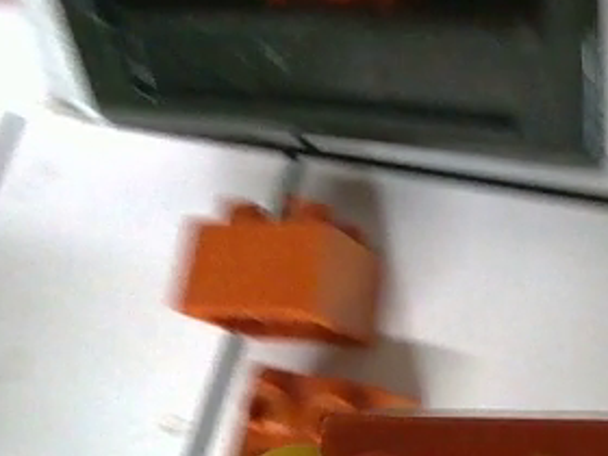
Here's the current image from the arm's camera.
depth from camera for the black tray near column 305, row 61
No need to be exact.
17 cm

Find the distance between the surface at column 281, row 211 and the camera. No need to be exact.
21 cm

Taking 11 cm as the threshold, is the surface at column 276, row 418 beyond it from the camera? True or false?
true

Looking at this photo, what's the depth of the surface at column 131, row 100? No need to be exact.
20 cm

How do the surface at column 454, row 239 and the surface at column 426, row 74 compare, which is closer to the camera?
the surface at column 426, row 74

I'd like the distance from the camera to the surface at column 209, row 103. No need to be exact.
19 cm

